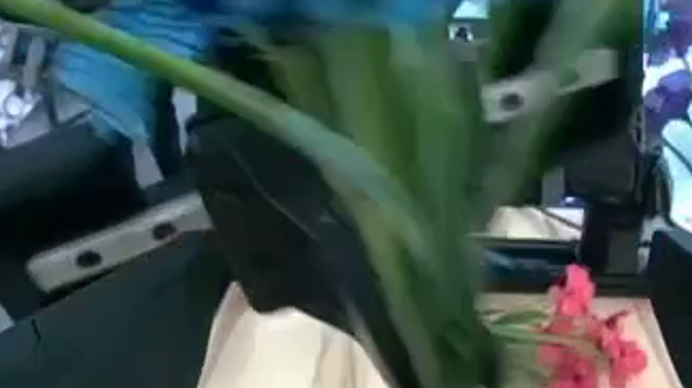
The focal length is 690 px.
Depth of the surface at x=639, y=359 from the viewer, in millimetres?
542 millimetres

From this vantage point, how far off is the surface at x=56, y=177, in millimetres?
184 millimetres

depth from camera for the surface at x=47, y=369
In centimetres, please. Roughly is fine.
7 centimetres

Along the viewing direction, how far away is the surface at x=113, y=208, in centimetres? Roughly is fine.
20 centimetres

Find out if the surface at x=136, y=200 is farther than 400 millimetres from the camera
no

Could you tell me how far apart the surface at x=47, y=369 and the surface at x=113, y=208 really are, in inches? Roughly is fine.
5 inches

